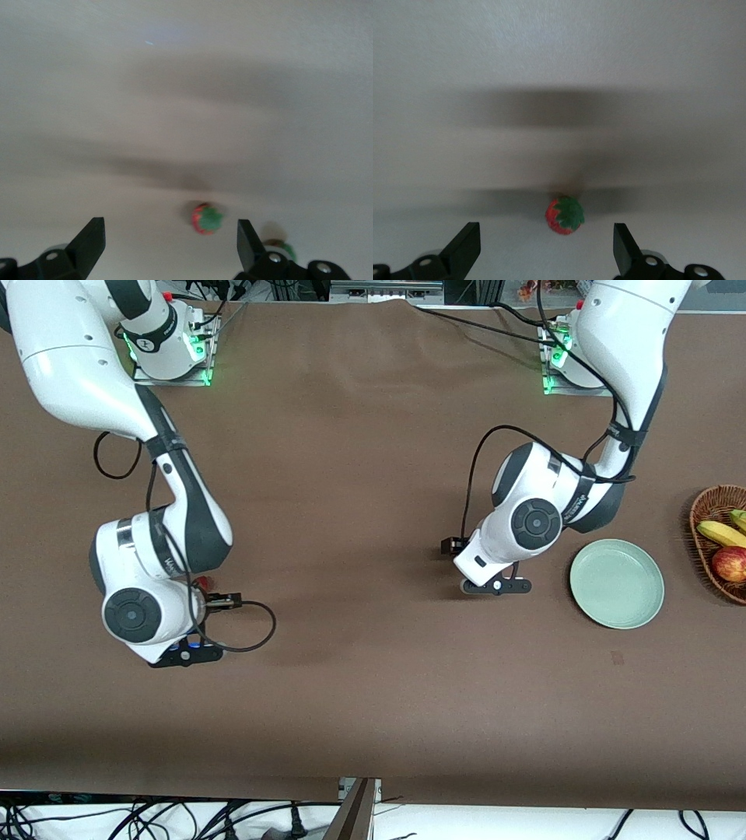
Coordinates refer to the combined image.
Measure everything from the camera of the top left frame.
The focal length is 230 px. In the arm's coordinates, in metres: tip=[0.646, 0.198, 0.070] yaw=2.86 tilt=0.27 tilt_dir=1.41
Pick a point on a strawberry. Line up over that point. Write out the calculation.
Strawberry: at (207, 219)
Going straight down, the gripper lands at: (174, 171)
Gap right in the image ≈ 0.034 m
Gap up in the image ≈ -0.045 m
Image right, in the arm's axes = (cos(yaw), sin(yaw)) = (cos(2.86), sin(2.86)) = (-0.961, 0.278)
Image up, in the arm's axes = (-sin(yaw), cos(yaw)) = (-0.278, -0.961)
Move = gap right * image right + gap up * image up = 0.034 * (-0.961, 0.278) + (-0.045) * (-0.278, -0.961) = (-0.020, 0.053) m
Goal = tip + move = (0.646, 0.198) + (-0.020, 0.053) = (0.626, 0.251) m
Length of the move = sqrt((-0.020)^2 + 0.053^2) = 0.057 m
Lined up before the move (within 0.02 m)? 0.057 >= 0.02, so no
